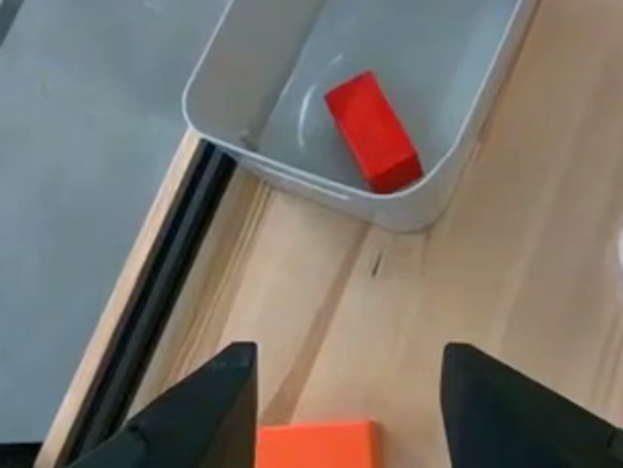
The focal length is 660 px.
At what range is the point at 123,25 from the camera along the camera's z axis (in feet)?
5.257

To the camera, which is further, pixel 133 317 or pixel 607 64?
pixel 133 317

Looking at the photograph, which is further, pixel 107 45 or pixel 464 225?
pixel 107 45

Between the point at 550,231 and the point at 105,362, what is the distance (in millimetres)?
264

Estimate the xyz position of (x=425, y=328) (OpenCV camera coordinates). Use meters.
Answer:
(0.061, 0.050, 0.351)

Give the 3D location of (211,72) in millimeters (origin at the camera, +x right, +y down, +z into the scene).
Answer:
(-53, -85, 354)

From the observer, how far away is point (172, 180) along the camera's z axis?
416 mm

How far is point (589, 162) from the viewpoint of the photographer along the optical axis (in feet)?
1.155

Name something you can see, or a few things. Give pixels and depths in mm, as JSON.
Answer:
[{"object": "red block", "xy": [372, 129], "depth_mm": 360}]

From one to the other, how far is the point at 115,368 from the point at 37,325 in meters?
1.176

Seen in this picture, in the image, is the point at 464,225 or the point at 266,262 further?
the point at 266,262

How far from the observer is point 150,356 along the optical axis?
0.390 meters

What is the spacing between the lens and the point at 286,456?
12.75 inches

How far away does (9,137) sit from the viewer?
1.619 m

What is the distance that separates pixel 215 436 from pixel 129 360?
333 mm

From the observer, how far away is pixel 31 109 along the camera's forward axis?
1620mm

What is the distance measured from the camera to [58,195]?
1524mm

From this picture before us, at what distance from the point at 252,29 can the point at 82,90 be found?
4.393 feet
